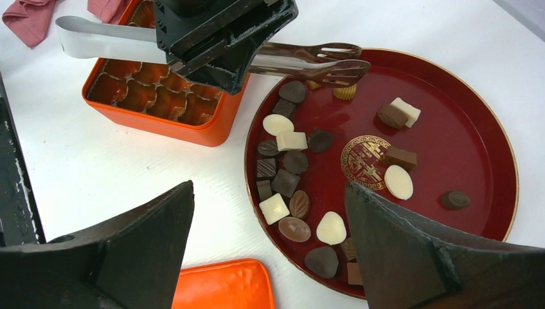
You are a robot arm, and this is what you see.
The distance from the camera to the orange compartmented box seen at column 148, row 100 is 0.370m.
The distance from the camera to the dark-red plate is 0.340m.
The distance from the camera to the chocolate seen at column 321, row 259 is 0.291m.
